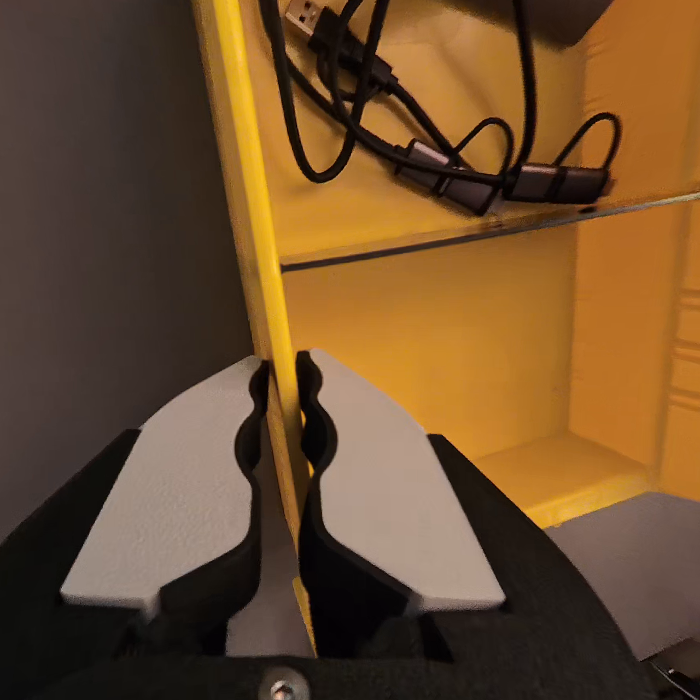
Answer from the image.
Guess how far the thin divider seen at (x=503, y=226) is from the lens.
0.197 m

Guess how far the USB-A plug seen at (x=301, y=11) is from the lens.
0.181 m

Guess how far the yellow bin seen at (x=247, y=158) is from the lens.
0.105 m

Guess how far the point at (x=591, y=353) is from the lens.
0.270 m

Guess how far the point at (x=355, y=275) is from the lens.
0.217 m

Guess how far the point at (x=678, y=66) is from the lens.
0.215 m

